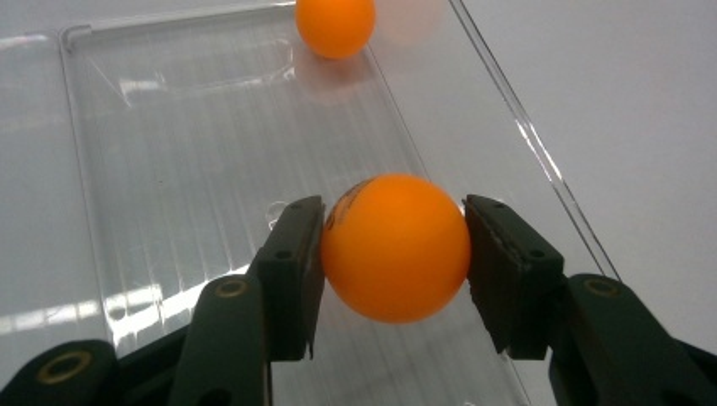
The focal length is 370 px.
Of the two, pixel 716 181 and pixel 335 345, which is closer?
pixel 335 345

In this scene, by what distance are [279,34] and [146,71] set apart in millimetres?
72

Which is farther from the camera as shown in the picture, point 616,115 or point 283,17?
point 616,115

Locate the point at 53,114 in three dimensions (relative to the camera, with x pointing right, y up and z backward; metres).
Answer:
(-0.141, 0.041, -0.168)

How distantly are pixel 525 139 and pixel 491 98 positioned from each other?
0.031m

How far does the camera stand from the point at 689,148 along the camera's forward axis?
231mm

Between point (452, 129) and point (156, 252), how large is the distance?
0.522 ft

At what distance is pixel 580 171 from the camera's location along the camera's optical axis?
0.210 meters

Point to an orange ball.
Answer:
(394,247)

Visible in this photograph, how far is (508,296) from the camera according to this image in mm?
75

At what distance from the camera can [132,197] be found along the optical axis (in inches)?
6.36

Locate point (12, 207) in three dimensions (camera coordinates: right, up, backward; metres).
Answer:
(-0.144, -0.002, -0.152)

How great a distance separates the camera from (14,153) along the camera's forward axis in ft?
0.523

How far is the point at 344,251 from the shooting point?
0.086 meters

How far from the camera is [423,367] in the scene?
159 mm

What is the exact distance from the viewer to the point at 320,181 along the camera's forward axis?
17.9 cm

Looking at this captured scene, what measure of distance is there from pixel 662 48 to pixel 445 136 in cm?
19.0

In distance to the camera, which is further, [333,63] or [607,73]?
[607,73]
